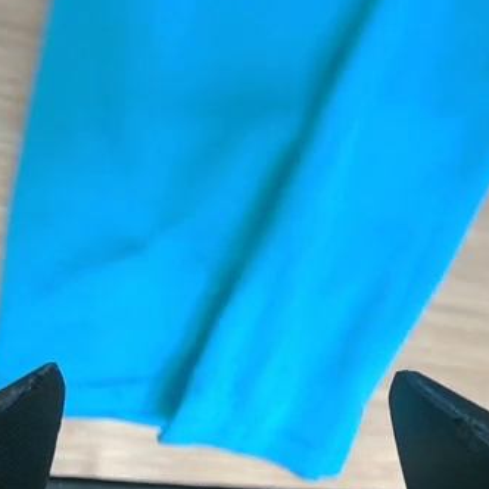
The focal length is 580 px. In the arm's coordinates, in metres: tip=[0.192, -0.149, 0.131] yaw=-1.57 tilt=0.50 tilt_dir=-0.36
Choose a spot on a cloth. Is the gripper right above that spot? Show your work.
Cloth: at (267, 140)
Going straight down, the gripper lands at: (182, 244)
Gap right in the picture ~ 0.037 m
Gap up in the picture ~ 0.044 m
Picture right, in the arm's axes = (cos(yaw), sin(yaw)) = (cos(-1.57), sin(-1.57)) = (0.001, -1.000)
Picture up, in the arm's axes = (-sin(yaw), cos(yaw)) = (1.000, 0.001)
Move = gap right * picture right + gap up * picture up = 0.037 * (0.001, -1.000) + 0.044 * (1.000, 0.001) = (0.044, -0.037) m
Goal = tip + move = (0.192, -0.149) + (0.044, -0.037) = (0.236, -0.186) m
Distance to move = sqrt(0.044**2 + (-0.037)**2) = 0.057 m
Lined up (within 0.02 m)? 0.057 >= 0.02, so no
